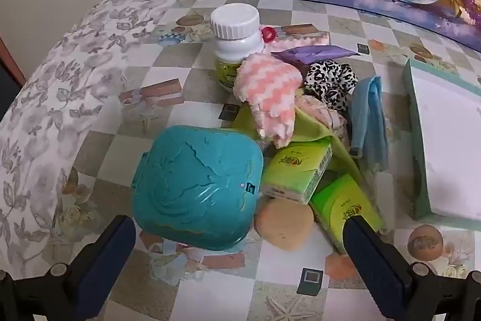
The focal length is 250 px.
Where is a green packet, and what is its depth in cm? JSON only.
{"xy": [293, 174], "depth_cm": 20.1}
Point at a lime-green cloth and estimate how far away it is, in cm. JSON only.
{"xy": [309, 129], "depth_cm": 21.5}
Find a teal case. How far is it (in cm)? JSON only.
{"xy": [195, 183], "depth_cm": 15.0}
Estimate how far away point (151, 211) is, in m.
0.144
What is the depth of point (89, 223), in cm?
22.9
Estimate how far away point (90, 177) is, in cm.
25.8
